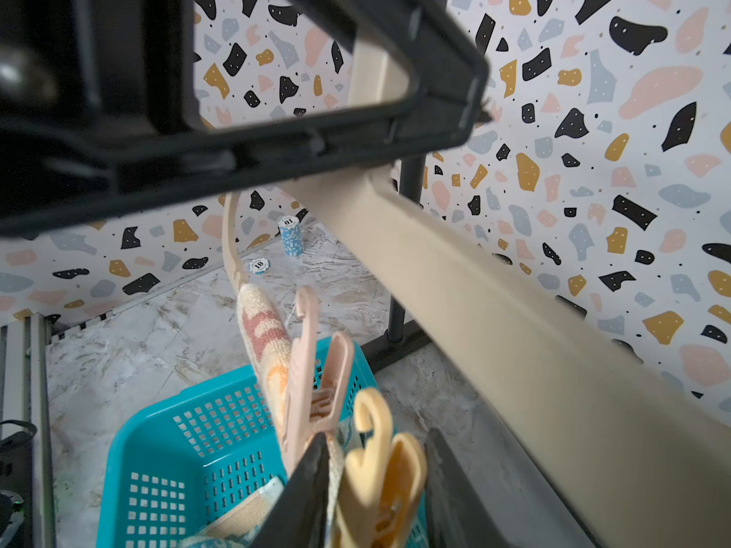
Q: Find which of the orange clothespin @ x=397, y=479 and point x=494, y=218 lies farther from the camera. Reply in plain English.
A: Of the orange clothespin @ x=397, y=479 and point x=494, y=218, the camera is farther from point x=494, y=218.
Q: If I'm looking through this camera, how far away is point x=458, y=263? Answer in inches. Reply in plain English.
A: Point x=458, y=263 has a depth from the camera of 2.4 in.
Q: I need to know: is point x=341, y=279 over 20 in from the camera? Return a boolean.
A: true
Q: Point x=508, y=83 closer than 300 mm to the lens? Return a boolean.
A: false
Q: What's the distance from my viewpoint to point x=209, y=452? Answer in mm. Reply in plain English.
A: From the viewpoint of this photo, point x=209, y=452 is 385 mm away.
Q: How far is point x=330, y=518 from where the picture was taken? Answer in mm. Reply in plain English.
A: Measured from the camera, point x=330, y=518 is 92 mm away.
